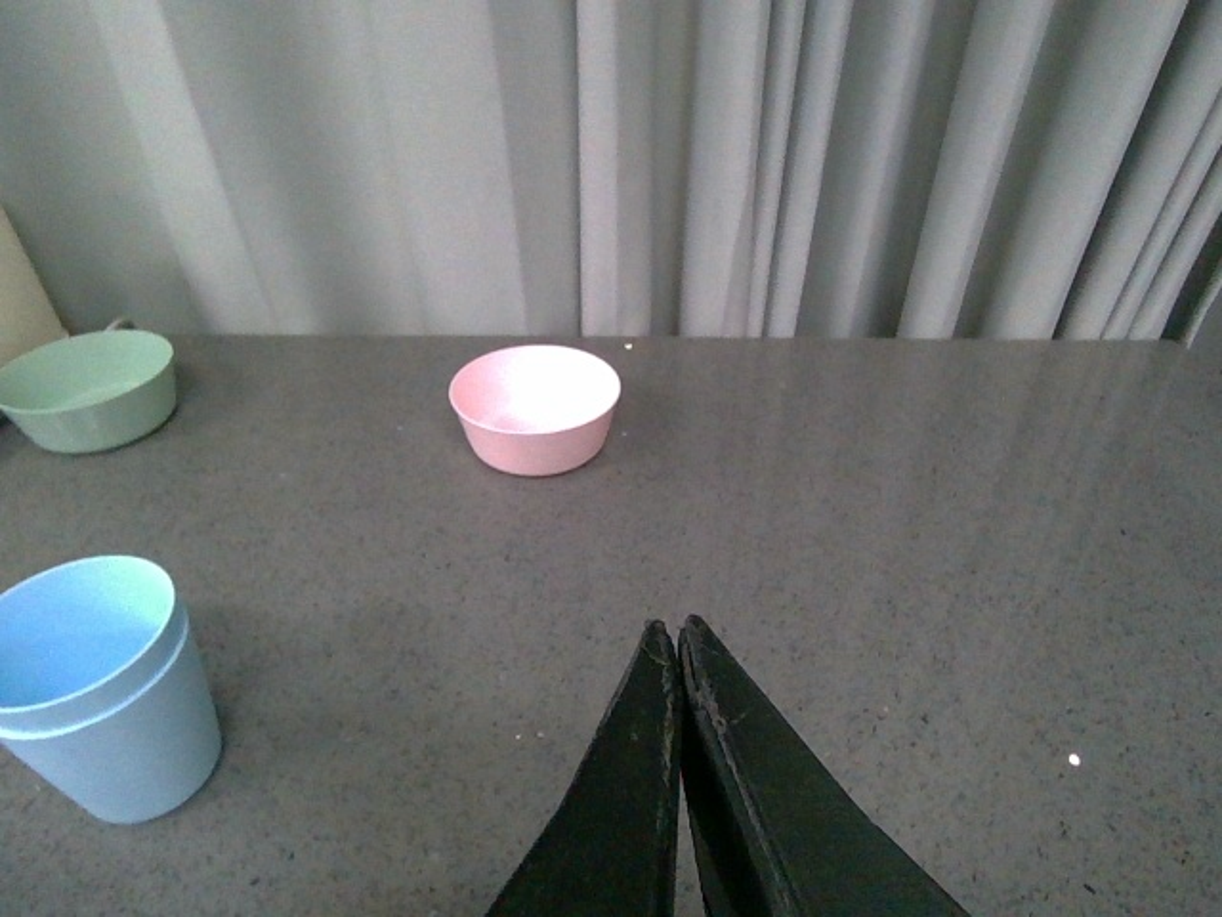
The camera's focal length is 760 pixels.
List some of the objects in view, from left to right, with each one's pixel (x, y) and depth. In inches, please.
- light blue cup: [104, 690]; 10.7 in
- light green bowl: [104, 390]; 23.8 in
- pink bowl: [524, 409]; 23.4 in
- gray curtain: [915, 169]; 25.4 in

